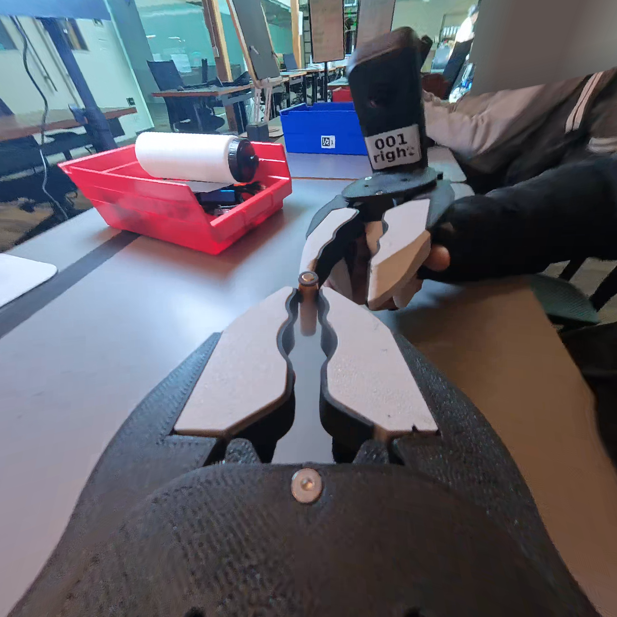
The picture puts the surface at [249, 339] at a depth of 9 centimeters.
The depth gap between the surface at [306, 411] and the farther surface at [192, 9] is 391 centimeters.
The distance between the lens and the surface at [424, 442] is 6 centimeters.
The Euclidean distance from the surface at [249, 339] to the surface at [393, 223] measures 12 centimeters.
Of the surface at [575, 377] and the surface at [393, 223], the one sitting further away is the surface at [575, 377].
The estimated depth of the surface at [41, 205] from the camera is 238 centimeters.
